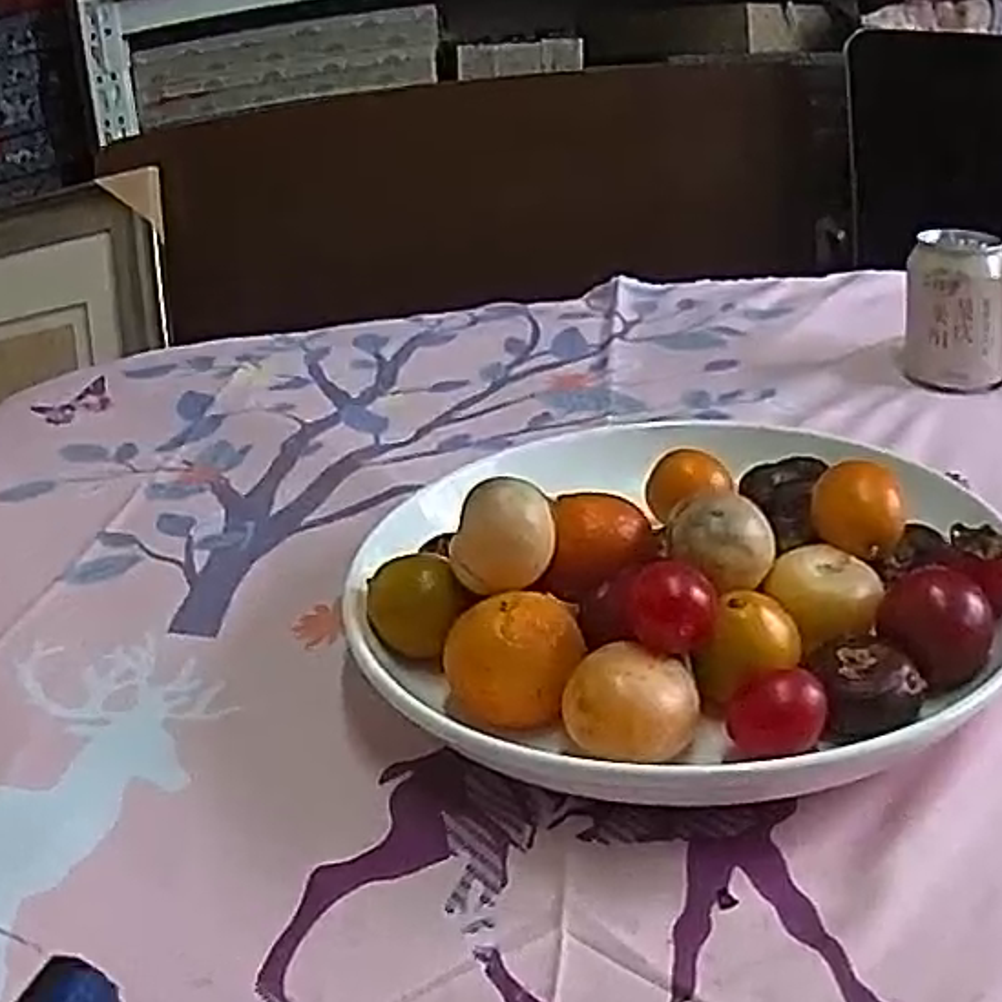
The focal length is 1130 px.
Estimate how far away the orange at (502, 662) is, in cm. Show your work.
Real size ≈ 4.5 cm
Endpoints: (442, 662), (581, 662)
Size in the image = 581 - 442 = 139 px
Distance = focal length * real size / size in the image = 1130 * 4.5 / 139 = 36.6 cm
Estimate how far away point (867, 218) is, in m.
1.273
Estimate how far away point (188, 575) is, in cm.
50.4
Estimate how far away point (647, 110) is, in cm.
127.3
